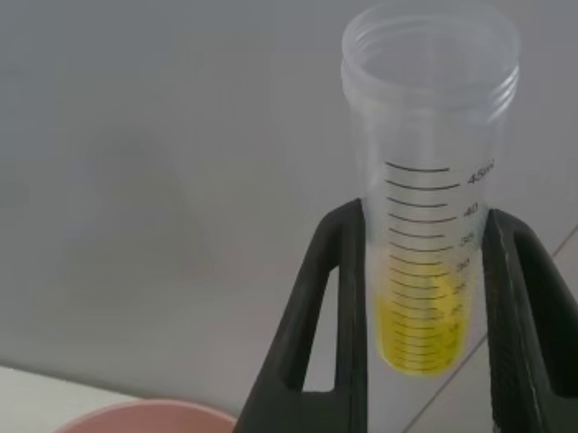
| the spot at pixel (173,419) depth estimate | 0.301 m |
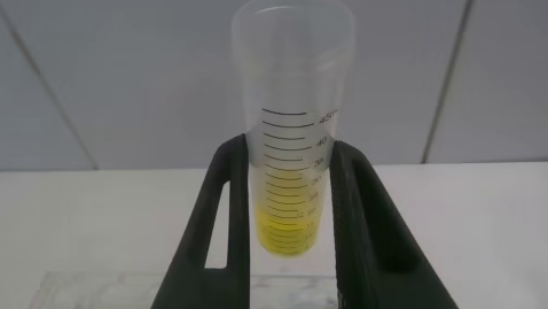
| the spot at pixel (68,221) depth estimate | 0.402 m |
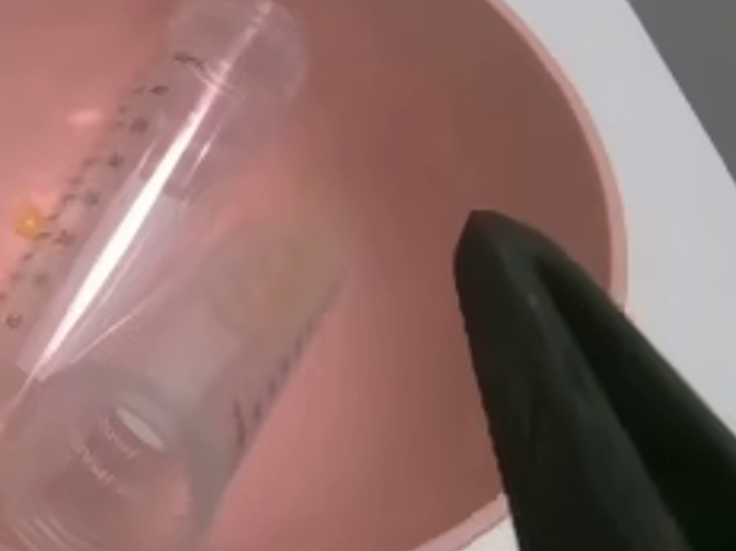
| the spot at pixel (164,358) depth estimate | 0.217 m |
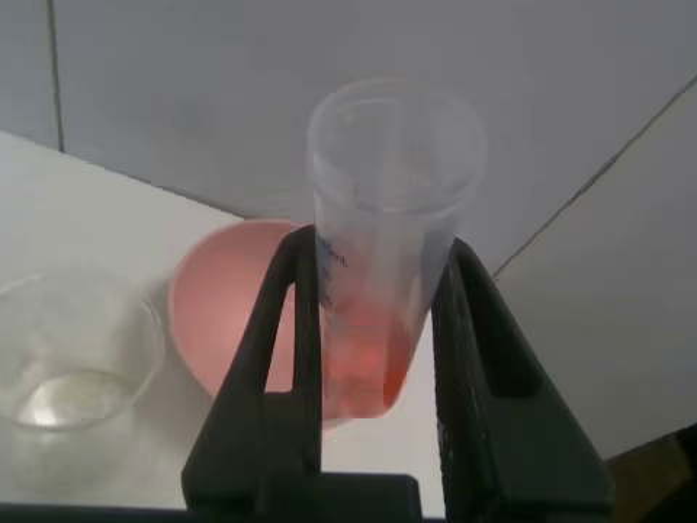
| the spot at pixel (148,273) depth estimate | 0.352 m |
